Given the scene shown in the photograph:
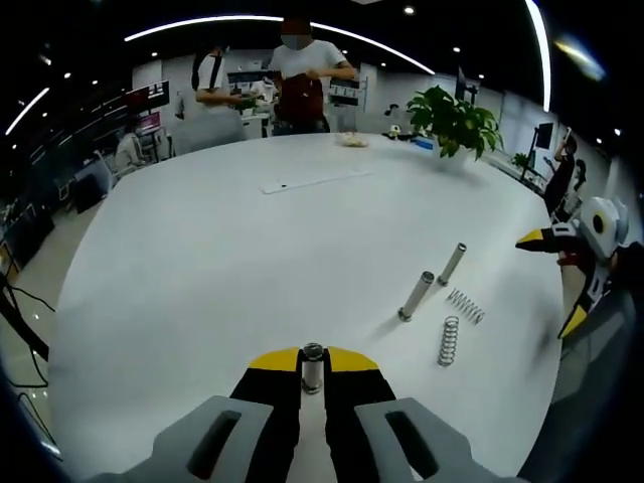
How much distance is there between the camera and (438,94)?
0.535 meters

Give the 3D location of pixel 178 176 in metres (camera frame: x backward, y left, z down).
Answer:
(-0.493, 0.400, -0.212)

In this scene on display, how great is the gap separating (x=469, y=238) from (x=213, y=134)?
122.6cm

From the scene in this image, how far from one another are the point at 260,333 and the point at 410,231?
0.867 feet

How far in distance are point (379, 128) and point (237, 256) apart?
5.122 ft

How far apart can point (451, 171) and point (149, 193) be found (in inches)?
38.70

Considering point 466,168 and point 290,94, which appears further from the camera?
point 290,94

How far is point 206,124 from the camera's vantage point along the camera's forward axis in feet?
2.966

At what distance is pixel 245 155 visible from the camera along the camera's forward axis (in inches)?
24.73

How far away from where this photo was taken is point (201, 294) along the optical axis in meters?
0.203

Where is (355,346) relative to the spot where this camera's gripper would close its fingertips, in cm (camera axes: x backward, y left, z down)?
(-5.6, -3.0, 2.6)

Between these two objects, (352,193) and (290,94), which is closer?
(352,193)

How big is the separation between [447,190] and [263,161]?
0.530 m

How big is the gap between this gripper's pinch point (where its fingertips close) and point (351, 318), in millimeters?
84

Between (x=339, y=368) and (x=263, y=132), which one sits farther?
(x=263, y=132)

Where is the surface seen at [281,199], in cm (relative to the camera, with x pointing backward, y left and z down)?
(-37.5, 6.5, -9.2)

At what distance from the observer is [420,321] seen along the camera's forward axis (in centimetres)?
19.1

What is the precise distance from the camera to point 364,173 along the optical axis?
0.519 m

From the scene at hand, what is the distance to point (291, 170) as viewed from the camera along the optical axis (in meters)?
0.501

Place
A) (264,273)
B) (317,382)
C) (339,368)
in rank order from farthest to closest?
(264,273) → (317,382) → (339,368)

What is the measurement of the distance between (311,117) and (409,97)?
5577mm

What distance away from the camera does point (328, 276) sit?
0.775 feet

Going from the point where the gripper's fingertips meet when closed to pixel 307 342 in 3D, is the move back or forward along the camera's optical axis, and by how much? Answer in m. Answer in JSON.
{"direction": "forward", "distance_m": 0.058}

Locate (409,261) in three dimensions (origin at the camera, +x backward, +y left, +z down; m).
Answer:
(-0.262, -0.121, 0.014)

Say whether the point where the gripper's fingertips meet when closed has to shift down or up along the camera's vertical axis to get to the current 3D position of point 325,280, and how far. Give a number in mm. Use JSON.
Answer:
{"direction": "up", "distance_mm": 26}

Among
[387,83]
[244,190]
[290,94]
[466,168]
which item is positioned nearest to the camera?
[244,190]

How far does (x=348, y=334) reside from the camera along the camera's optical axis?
18.1 centimetres
